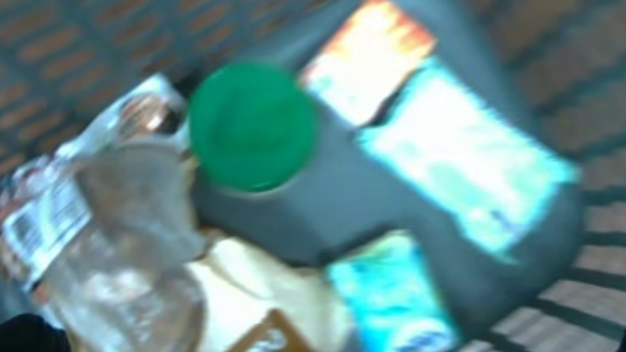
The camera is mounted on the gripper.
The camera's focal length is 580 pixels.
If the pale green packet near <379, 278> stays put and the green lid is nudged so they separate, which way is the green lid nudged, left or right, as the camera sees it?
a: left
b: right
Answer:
a: left
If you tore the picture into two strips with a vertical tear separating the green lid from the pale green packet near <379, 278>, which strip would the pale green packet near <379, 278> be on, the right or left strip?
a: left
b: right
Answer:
b: right
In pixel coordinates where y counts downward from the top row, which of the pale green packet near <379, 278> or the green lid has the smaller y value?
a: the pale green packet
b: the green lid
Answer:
b: the green lid
